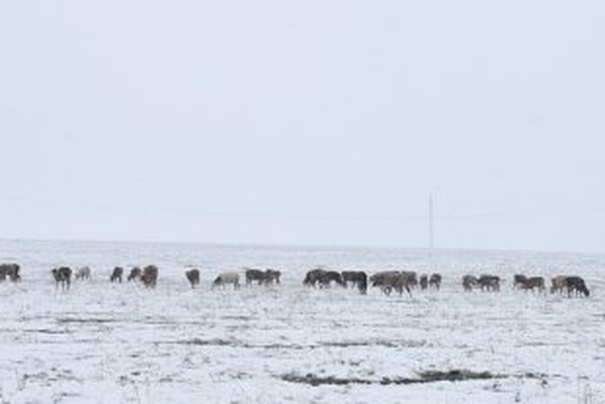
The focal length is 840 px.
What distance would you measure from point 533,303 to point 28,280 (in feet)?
76.9

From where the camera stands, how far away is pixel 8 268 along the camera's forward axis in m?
38.5

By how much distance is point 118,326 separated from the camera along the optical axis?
65.7ft

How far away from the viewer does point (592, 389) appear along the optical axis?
11919 millimetres

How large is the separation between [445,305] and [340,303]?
3.75 metres

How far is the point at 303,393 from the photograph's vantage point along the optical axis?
11372 millimetres

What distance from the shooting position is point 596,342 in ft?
58.3

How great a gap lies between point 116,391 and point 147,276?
86.0 ft

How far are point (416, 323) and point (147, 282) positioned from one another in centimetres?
1772

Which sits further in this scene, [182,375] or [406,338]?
[406,338]

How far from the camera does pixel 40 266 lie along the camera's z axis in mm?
54405

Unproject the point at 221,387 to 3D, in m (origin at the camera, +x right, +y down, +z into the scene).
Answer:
(-1.14, 2.63, 11.65)

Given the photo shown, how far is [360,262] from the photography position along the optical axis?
229 feet

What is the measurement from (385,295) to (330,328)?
46.2ft

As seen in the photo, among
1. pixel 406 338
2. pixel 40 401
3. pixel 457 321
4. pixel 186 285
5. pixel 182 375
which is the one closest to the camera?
pixel 40 401

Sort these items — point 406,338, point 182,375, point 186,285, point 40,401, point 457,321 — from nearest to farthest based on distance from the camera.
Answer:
1. point 40,401
2. point 182,375
3. point 406,338
4. point 457,321
5. point 186,285

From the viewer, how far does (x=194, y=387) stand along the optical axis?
38.1 feet

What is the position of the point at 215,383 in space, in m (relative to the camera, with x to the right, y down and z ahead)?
(-1.25, 2.64, 11.96)

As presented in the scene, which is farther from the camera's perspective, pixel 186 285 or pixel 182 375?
pixel 186 285

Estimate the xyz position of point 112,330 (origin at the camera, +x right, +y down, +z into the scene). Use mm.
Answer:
(-4327, 2971, 19121)

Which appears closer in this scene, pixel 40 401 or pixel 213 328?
pixel 40 401

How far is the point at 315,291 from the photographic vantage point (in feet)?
115

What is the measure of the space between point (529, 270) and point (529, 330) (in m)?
44.5
